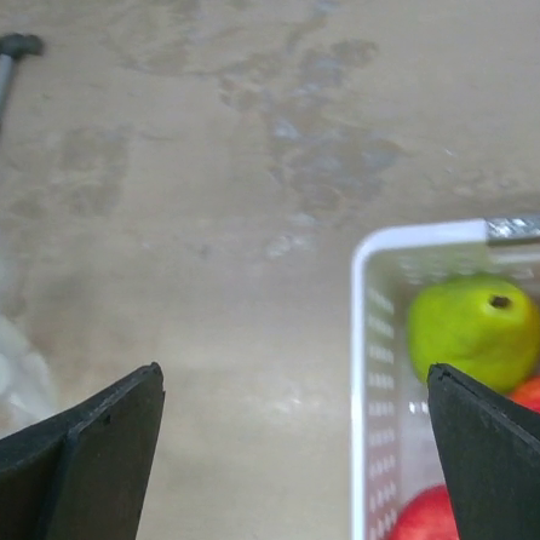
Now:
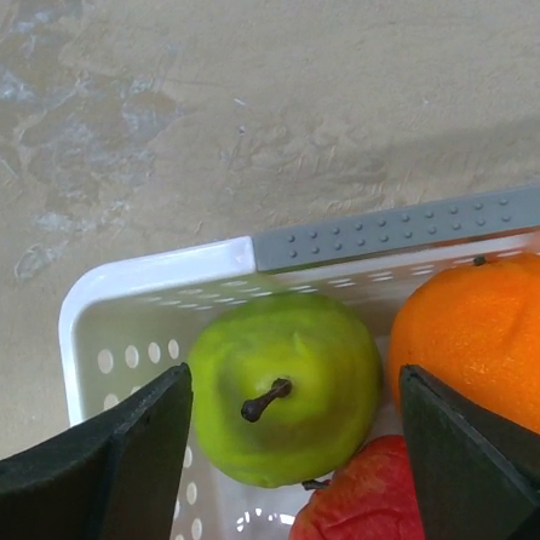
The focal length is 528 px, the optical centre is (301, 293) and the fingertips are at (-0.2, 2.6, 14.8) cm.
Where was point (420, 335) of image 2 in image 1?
out of view
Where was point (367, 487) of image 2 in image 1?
[537, 395]
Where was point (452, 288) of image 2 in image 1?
out of view
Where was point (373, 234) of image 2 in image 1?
out of view
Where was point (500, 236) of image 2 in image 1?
out of view
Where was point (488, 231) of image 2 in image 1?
out of view
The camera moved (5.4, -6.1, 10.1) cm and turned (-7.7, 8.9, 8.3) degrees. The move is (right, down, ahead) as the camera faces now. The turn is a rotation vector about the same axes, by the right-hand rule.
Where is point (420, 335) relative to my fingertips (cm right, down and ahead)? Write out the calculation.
Same point in image 1: out of view, so can't triangulate
Depth ≈ 16.1 cm
Right of the camera = (x - centre x) · depth / focal length = (420 - 301) · 16.1 / 528 = 3.6 cm
Down from the camera = (y - centre y) · depth / focal length = (335 - 293) · 16.1 / 528 = 1.3 cm
Offset = (right, down, depth) - fingertips = (3.6, 1.3, 16.1) - (-0.2, 2.6, 14.8) = (3.8, -1.3, 1.3) cm
Is that point where the fingertips would close? no
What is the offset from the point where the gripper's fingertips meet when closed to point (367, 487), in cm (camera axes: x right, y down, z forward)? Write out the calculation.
Same point in image 1: (537, 395)
Lens distortion: small
Without the rotation = (537, 395) rotated by (7.7, -8.9, -8.3) degrees = (448, 292)
Shift in y = 292 - 487 = -195 px
Pixels from centre = 292 - 293 = -1 px
Depth = (focal length · move down - pixels from centre · move ahead) / shift = (528 · (-6.1) - (-1) · 10.1) / (-195) = (-3220.8 - (-10.1)) / (-195) = -3210.7 / (-195) = 16.5 cm
Right of the camera = (x - centre x) · depth / focal length = (367 - 301) · 16.5 / 528 = 2.1 cm
Down from the camera = (y - centre y) · depth / focal length = (487 - 293) · 16.5 / 528 = 6.1 cm
Offset = (right, down, depth) - fingertips = (2.1, 6.1, 16.5) - (-0.2, 2.6, 14.8) = (2.3, 3.5, 1.7) cm
Is that point where the fingertips would close? no
